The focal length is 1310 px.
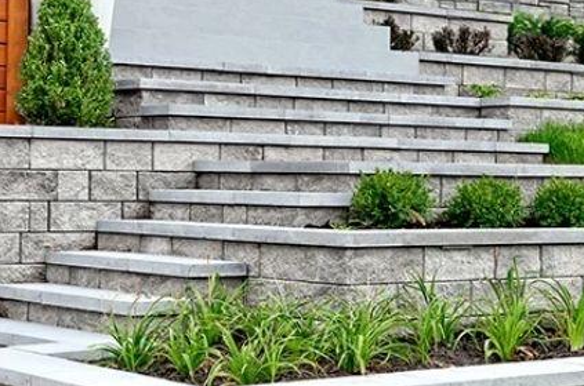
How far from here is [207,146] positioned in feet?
22.2

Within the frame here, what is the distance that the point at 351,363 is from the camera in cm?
450

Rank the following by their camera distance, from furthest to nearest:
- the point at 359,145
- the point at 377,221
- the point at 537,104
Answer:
the point at 537,104 → the point at 359,145 → the point at 377,221

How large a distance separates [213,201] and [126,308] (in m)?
1.06

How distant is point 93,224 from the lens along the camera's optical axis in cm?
651

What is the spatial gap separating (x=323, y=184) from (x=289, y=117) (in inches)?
43.0

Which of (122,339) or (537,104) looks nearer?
(122,339)

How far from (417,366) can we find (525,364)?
1.26 feet

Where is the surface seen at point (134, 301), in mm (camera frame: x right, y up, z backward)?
(-642, -442, -5322)

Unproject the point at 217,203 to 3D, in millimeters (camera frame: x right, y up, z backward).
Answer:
(-358, -50, -6263)

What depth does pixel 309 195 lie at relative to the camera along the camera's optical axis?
581 cm

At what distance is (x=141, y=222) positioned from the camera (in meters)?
6.25

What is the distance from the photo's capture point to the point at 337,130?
24.8 ft

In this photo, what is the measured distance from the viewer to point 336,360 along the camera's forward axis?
4.53 m

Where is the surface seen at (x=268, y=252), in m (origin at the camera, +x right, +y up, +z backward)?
(-0.10, -0.25, -5.40)

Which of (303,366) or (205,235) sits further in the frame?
(205,235)

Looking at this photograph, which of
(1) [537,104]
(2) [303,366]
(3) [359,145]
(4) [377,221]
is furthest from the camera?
(1) [537,104]

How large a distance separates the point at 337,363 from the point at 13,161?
245 cm

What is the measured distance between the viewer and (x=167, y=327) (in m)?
4.89

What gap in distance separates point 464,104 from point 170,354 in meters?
4.46

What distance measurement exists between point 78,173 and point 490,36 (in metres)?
5.43

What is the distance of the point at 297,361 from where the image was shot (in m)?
4.40

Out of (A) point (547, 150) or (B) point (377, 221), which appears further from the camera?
(A) point (547, 150)
